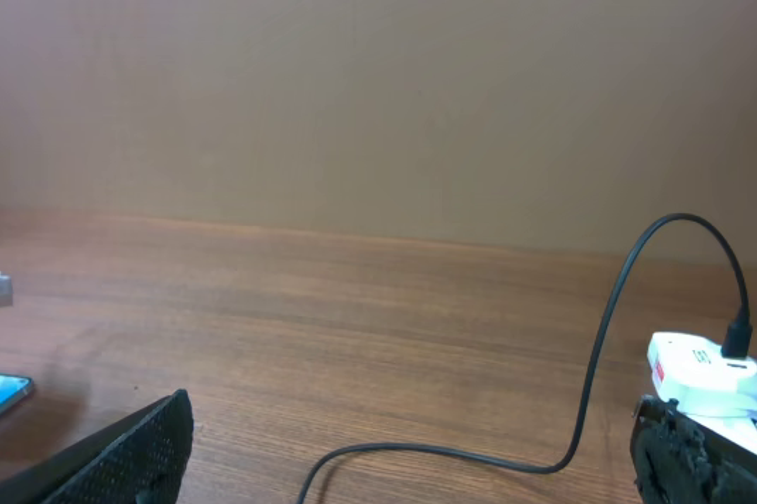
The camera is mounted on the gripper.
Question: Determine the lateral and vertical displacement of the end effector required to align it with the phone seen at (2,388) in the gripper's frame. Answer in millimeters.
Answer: left by 326 mm, down by 176 mm

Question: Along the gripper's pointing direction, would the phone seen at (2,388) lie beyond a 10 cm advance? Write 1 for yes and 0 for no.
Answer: 1

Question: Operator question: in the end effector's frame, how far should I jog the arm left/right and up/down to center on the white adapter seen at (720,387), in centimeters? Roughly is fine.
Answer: right by 20 cm, down by 13 cm

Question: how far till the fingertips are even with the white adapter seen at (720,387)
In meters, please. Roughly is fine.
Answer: roughly 0.17 m

